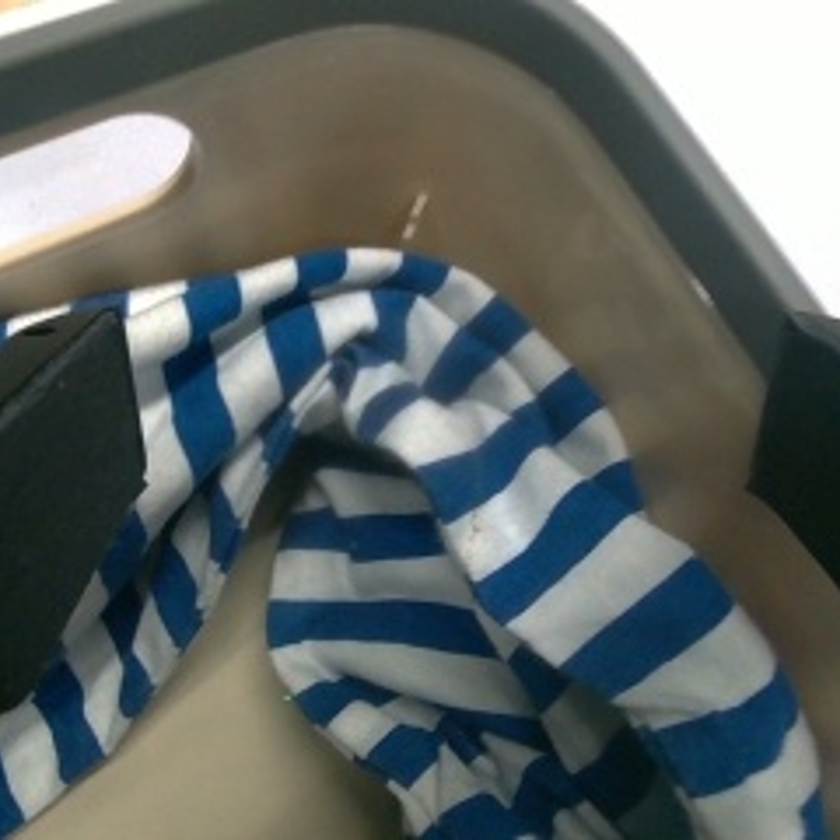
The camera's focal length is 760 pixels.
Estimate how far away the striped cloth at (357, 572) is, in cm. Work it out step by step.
Physical span ≈ 8.6 cm
Edge pixels: (357, 253), (357, 761)
Span in the image = 761 - 253 = 508 px
Depth = focal length · physical span / span in the image = 760 · 8.6 / 508 = 12.9 cm
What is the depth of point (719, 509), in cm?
12.1
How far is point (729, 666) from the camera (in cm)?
10.1
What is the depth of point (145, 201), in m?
0.128
